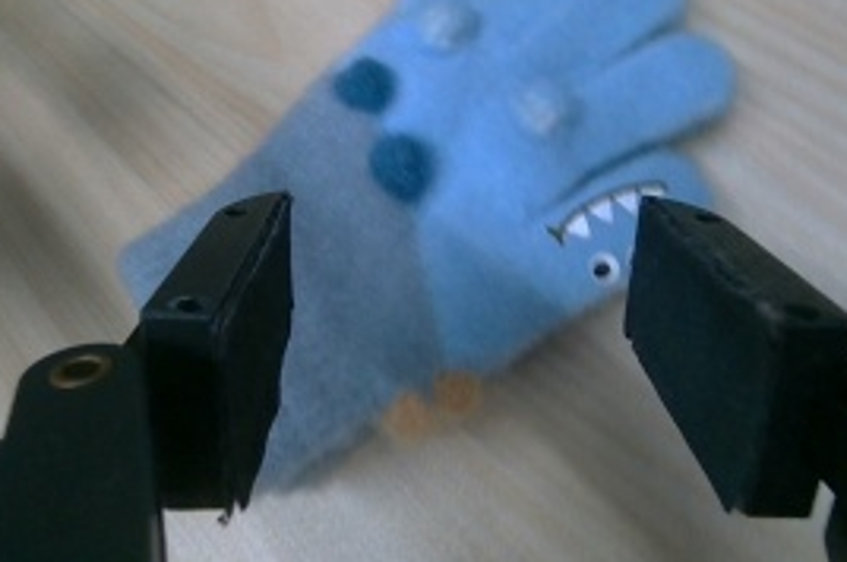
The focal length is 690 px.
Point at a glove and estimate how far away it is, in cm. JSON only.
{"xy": [485, 159], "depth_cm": 14.2}
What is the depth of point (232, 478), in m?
0.072
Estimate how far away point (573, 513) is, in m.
0.129
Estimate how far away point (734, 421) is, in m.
0.073
